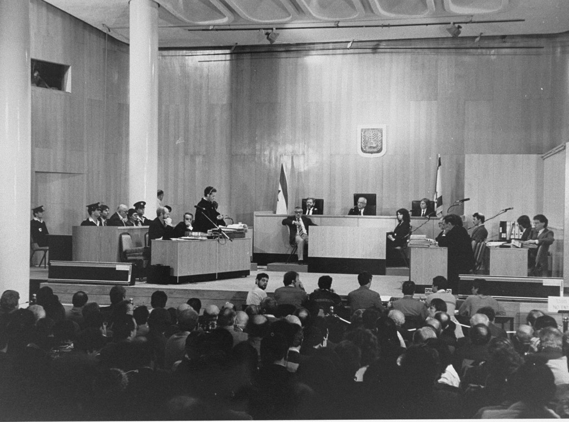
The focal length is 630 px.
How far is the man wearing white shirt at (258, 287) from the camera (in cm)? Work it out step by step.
Endpoints: (264, 272), (247, 305)
Physical span: about 39.5 cm
Span in pixels = sqrt((264 - 247)^2 + (305 - 272)^2) = 37 px
Depth = focal length * physical span / span in pixels = 630 * 39.5 / 37 = 672.6 cm
